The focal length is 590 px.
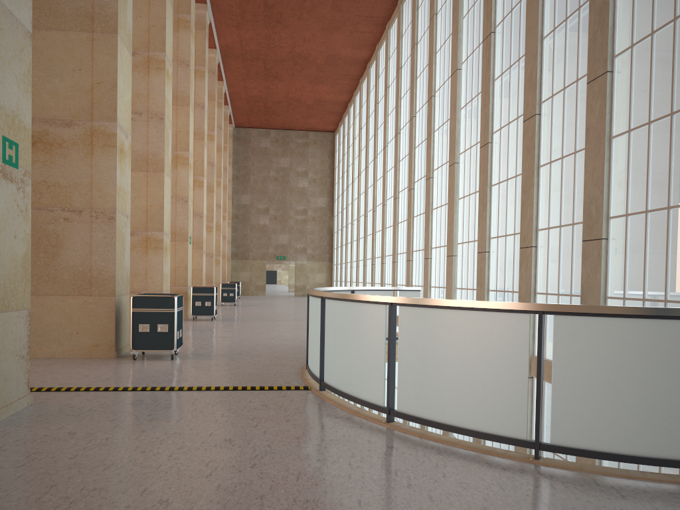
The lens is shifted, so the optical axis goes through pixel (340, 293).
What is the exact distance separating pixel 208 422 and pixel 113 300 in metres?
7.16

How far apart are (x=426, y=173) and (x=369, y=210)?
1508 cm

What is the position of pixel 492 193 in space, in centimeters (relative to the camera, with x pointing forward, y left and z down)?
(1885, -489, -321)

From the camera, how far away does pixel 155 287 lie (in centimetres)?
2053

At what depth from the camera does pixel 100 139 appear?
45.5 ft

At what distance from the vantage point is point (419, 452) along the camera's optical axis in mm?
6828

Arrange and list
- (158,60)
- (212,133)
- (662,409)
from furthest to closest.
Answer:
(212,133) → (158,60) → (662,409)

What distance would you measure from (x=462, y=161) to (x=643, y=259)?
37.4 feet

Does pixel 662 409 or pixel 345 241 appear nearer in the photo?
pixel 662 409

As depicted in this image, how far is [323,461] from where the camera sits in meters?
6.44

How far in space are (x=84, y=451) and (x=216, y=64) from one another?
38.1m

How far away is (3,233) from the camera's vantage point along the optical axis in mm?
7977

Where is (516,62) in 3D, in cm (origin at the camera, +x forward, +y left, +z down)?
(1712, -514, -674)

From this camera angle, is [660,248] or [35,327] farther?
[35,327]

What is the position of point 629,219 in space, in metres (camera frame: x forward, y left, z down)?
(11.72, -5.78, -1.48)

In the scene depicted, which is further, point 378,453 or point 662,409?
point 378,453

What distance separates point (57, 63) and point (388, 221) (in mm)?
23217

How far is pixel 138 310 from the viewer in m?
13.7

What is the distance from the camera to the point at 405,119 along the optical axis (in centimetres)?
3093

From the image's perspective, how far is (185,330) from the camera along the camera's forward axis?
21.5 meters

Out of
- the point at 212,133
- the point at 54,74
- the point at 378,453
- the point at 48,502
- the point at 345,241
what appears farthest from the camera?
the point at 345,241

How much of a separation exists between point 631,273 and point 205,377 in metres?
8.67

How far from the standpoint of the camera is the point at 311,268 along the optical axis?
62.0 meters
